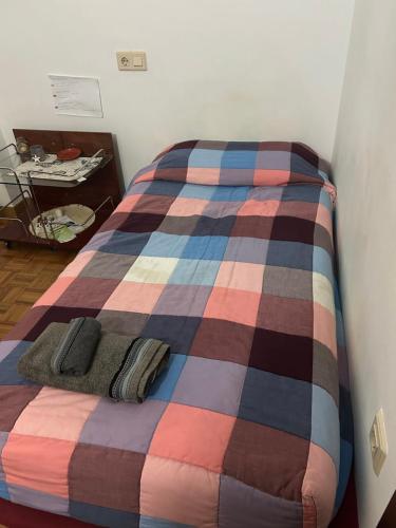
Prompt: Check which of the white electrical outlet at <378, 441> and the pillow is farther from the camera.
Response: the pillow

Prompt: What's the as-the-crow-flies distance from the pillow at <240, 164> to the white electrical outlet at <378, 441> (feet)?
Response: 4.5 feet

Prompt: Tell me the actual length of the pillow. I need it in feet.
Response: 2.6 feet

